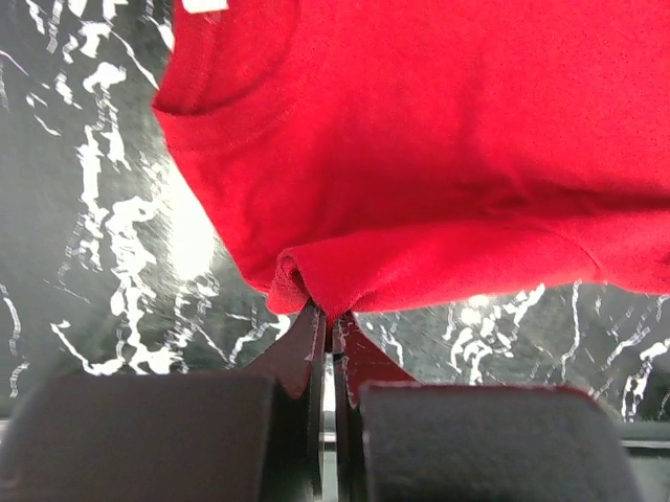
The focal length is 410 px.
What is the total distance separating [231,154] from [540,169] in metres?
0.19

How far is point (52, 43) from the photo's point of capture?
21.5 centimetres

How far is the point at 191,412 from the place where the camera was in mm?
37

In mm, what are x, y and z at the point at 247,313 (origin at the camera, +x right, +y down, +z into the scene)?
(-63, 41, 289)

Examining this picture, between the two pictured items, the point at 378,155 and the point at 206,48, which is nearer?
the point at 206,48

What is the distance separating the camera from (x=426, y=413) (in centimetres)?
4.2

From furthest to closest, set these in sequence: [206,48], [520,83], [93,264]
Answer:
[93,264] > [520,83] > [206,48]

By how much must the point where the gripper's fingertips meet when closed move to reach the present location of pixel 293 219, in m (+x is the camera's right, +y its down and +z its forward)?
(-0.025, -0.042, 0.109)

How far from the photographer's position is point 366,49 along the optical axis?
225 millimetres

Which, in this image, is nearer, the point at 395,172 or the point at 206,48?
the point at 206,48

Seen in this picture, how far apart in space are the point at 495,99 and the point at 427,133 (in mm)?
44

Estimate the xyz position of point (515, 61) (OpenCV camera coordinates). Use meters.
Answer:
(0.104, -0.113, 0.235)

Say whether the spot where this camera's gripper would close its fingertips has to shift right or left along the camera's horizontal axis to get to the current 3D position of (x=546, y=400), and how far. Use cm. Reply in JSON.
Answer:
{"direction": "right", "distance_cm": 1.9}

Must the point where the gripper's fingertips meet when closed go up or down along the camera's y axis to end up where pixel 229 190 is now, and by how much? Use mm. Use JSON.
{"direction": "up", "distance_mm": 58}

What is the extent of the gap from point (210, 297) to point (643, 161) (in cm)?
29.5

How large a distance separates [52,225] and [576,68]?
1.083ft

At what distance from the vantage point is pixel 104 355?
0.29 metres

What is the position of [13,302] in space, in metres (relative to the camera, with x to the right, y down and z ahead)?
(-0.213, 0.032, 0.266)

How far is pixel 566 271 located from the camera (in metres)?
0.25

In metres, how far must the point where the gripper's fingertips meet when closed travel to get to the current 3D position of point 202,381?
0.11

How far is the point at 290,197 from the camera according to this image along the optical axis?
25.5cm

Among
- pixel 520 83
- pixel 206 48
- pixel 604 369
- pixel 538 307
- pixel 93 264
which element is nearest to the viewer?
pixel 206 48

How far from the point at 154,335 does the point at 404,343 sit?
0.600ft

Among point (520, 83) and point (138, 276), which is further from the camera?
point (138, 276)

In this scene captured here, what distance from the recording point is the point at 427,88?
238 millimetres

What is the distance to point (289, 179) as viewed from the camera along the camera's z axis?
0.824ft

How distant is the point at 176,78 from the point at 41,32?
0.234 feet
